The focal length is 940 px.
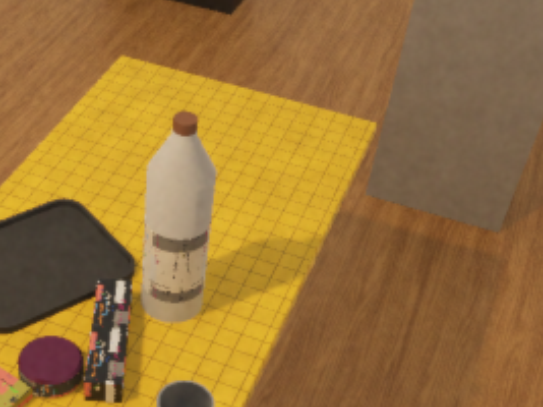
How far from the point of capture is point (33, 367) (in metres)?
1.16

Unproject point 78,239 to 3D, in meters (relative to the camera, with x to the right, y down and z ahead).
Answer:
(-0.294, 0.053, 1.407)

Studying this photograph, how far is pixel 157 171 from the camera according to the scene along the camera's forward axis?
1162 millimetres

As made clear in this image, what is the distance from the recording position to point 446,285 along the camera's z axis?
97.03 inches

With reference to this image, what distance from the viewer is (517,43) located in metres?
2.34

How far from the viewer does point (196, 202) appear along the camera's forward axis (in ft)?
3.85

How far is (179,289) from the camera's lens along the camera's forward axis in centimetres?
126.2

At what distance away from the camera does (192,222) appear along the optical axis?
1193mm

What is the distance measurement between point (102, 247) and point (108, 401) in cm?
29.8

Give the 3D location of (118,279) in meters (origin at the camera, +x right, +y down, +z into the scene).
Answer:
(-0.214, 0.106, 1.301)

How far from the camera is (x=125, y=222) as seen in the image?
1.46m

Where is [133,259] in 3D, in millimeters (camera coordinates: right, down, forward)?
(-204, 82, 1372)

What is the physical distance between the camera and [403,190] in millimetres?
2671
